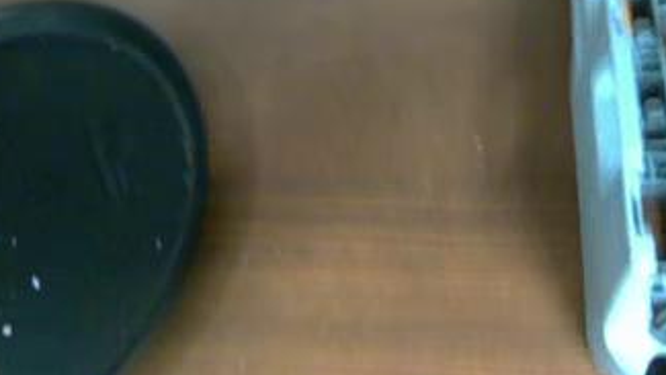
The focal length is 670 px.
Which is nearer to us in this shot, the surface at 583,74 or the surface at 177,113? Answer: surface at 583,74
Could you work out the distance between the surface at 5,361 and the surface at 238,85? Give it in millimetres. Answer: 231
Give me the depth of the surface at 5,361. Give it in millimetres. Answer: 407
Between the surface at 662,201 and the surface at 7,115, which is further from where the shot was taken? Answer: surface at 7,115
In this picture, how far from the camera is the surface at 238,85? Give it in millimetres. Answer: 463
